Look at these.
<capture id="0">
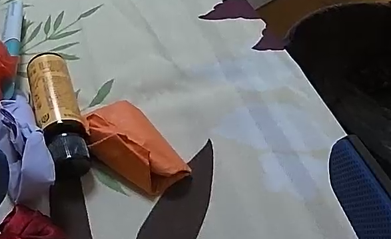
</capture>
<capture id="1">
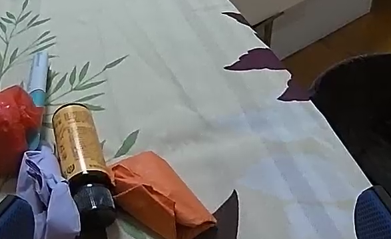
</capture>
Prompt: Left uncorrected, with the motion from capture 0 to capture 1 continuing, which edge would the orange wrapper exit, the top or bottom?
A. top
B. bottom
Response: B.

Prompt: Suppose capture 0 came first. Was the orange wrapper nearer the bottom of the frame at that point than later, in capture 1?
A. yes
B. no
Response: B.

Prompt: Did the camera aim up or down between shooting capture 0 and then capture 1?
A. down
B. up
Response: B.

